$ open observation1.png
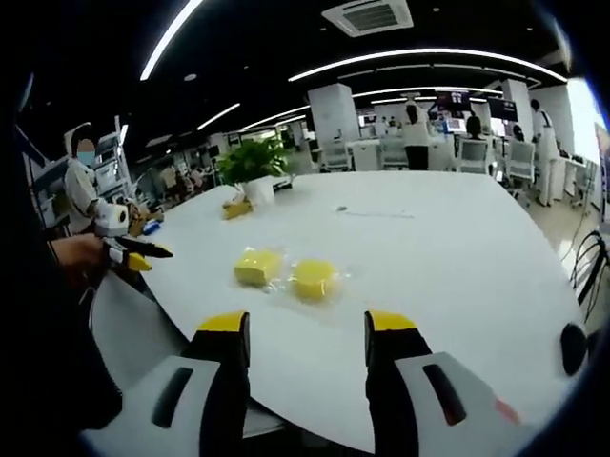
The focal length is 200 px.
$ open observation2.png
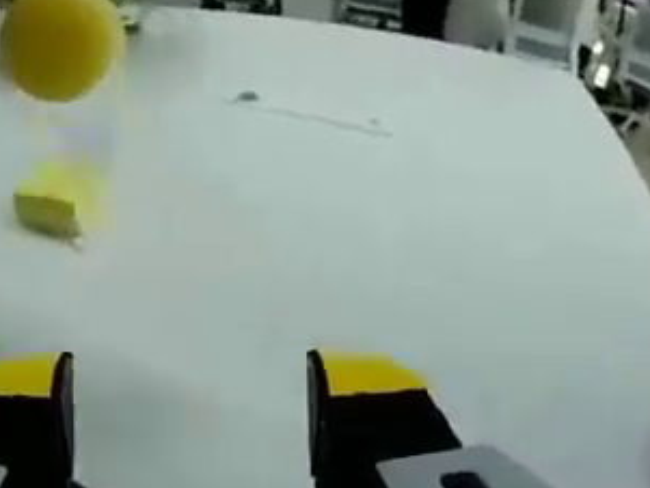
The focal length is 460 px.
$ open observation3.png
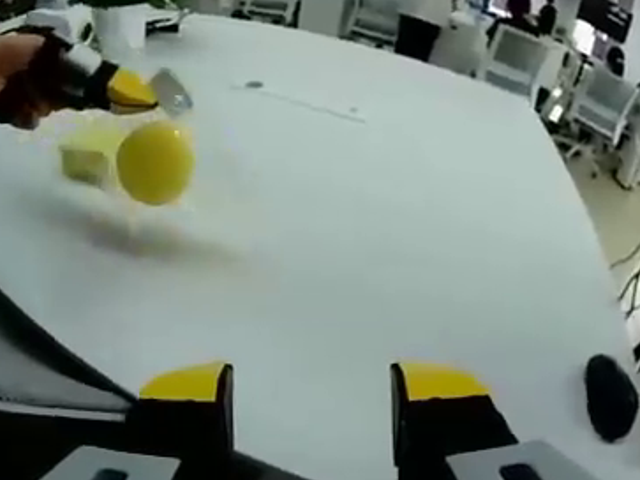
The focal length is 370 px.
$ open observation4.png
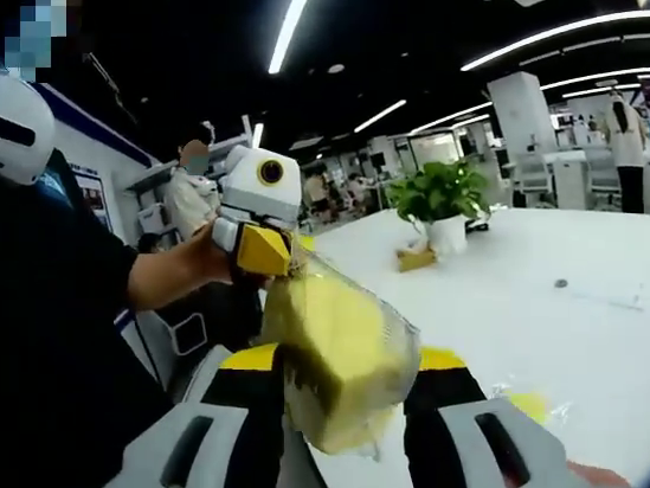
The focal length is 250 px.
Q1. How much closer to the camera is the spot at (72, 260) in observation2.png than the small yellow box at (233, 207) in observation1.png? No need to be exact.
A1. 47 centimetres

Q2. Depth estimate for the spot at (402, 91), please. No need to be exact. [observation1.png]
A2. 459 centimetres

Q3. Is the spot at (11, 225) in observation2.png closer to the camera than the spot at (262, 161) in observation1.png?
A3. yes

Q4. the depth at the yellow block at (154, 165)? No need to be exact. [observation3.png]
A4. 30 centimetres

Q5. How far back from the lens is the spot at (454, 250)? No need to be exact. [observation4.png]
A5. 77 centimetres

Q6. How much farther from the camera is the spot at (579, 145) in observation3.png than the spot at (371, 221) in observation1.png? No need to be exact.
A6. 199 centimetres

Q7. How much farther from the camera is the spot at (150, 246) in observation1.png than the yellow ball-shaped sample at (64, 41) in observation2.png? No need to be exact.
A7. 14 centimetres

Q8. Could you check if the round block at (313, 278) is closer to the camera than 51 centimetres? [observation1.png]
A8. yes

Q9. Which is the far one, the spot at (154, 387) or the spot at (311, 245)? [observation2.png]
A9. the spot at (311, 245)

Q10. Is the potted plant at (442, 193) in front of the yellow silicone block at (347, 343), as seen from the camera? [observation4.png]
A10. no

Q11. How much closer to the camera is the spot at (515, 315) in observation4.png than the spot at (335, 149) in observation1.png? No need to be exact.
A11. 304 centimetres

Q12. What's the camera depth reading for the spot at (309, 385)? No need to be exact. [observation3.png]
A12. 28 centimetres

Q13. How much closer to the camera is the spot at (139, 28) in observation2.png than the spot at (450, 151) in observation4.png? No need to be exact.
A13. 360 centimetres

